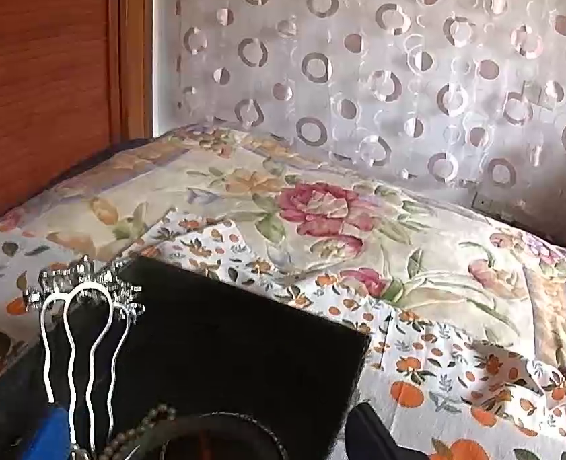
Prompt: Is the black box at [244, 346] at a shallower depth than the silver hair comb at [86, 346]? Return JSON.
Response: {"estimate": false}

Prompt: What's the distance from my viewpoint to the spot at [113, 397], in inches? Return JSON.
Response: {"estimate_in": 7}

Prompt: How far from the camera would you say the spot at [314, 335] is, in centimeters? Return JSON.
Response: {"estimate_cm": 18}

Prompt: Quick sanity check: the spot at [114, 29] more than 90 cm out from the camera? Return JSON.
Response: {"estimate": true}

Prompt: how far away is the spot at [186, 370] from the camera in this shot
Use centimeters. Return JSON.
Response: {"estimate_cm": 21}

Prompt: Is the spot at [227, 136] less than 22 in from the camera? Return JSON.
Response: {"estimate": false}

